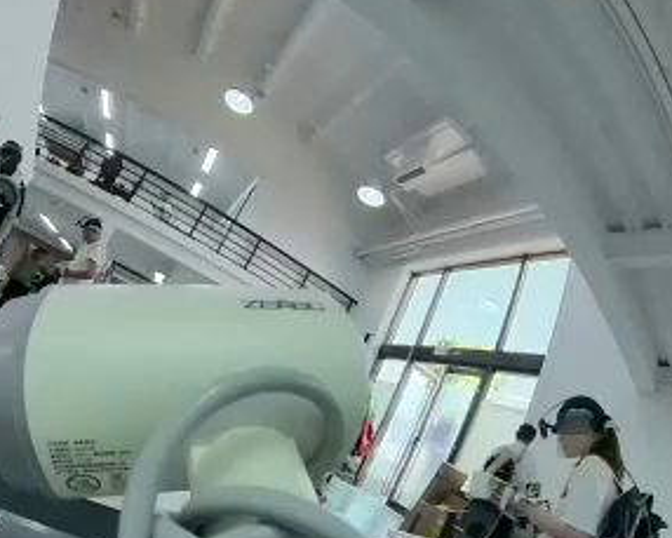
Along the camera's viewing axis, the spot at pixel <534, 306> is 4.98 metres out.
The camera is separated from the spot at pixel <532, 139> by 1.81 metres.
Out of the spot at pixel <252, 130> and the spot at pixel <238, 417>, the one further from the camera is the spot at pixel <252, 130>.
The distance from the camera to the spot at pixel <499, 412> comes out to 4.40 metres.
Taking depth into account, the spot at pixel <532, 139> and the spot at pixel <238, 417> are 2.13 metres apart.
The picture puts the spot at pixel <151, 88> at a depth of 6.50 metres.
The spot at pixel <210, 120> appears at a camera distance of 7.10 metres.
